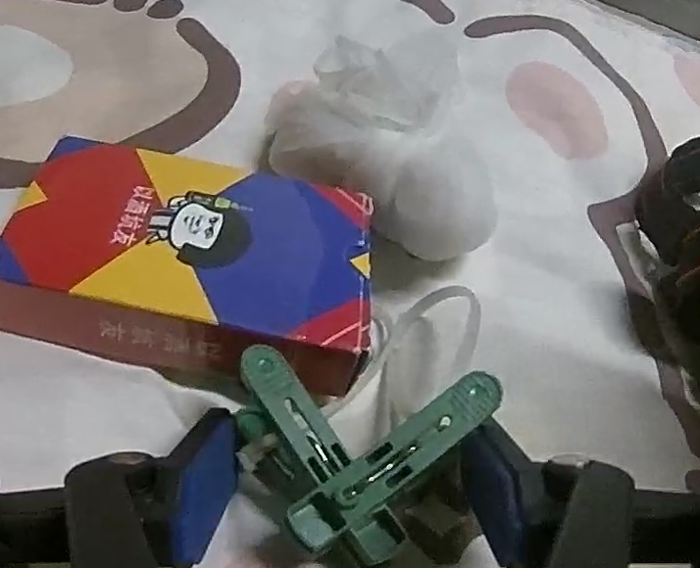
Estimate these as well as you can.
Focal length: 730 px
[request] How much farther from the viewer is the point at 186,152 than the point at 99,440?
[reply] roughly 73 millimeters
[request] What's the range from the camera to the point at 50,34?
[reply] roughly 227 millimeters
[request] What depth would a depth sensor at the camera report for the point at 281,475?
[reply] roughly 144 millimeters
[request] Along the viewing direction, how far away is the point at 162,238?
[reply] roughly 171 millimeters
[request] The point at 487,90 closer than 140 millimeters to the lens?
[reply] no
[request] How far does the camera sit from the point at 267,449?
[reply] roughly 143 millimeters
